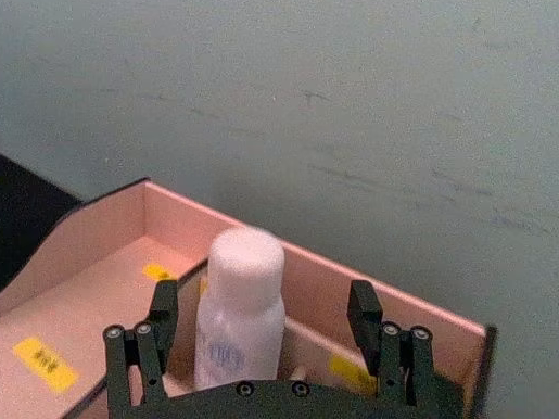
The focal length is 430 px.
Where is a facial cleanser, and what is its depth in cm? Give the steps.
Pixel: (241, 317)
Opposite edges: (198, 307), (285, 310)
Size in pixels = √((285 - 198)² + (310 - 307)²) = 87 px
Physical size ≈ 4.2 cm
Distance from the camera = focal length · physical size / size in pixels = 430 · 4.2 / 87 = 20.8 cm
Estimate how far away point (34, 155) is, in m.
0.659
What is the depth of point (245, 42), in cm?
36.8
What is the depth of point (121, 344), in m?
0.131
